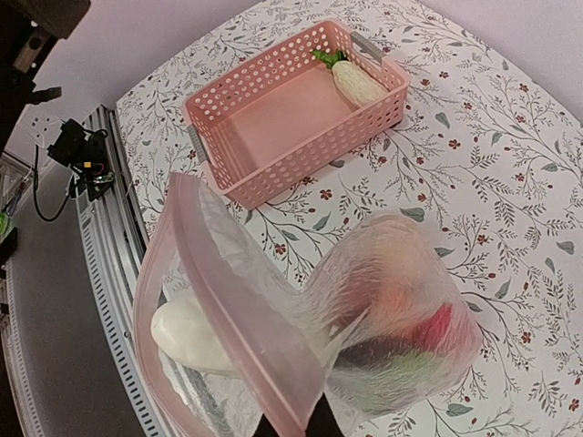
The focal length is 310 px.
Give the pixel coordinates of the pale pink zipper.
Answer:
(239,314)

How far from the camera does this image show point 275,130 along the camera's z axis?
1.573ft

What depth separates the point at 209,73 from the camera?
1.956 feet

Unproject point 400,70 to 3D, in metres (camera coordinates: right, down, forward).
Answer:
(0.141, -0.192, 0.361)

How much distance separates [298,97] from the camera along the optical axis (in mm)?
493

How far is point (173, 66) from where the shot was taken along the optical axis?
2.149ft

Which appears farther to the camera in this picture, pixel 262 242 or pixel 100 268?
pixel 100 268

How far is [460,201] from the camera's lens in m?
0.365

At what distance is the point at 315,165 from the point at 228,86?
20.5cm

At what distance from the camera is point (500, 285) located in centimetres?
31.4

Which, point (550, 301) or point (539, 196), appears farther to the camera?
point (539, 196)

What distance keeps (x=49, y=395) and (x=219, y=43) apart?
86.6 cm

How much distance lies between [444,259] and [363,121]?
202 millimetres

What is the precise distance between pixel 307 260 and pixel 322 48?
1.190ft

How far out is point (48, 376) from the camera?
445mm

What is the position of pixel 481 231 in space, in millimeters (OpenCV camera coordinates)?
(239, 19, 343)

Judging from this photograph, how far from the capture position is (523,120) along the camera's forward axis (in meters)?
0.373

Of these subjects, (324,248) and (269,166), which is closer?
(269,166)
